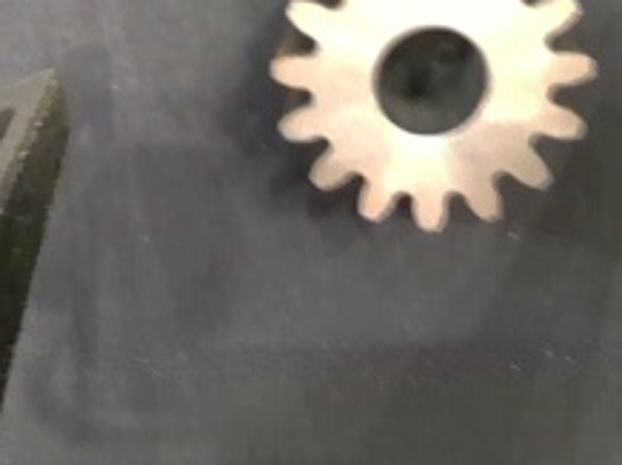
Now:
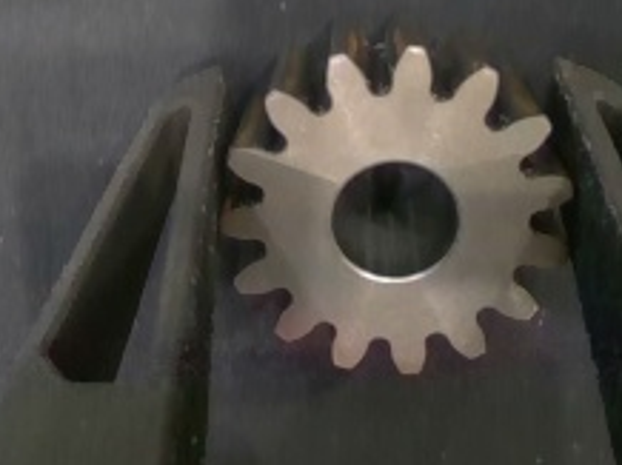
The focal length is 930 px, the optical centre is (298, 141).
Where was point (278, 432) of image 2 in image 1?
[274, 341]
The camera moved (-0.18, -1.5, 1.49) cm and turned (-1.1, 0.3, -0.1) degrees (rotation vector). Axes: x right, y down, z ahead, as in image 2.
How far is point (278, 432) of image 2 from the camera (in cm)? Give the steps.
In image 1: (274, 341)
Lens distortion: small
With the camera's turn undone = (274, 341) rotated by (1.1, -0.3, 0.1) degrees = (269, 322)
Parallax in y = 322 - 432 = -110 px
Pixels from centre = 322 - 141 = 181 px
Depth = (focal length * move down - pixels from centre * move ahead) / parallax = (930 * (-1.5) - 181 * 1.49) / (-110) = (-1395 - 269.69) / (-110) = -1664.69 / (-110) = 15.1 cm
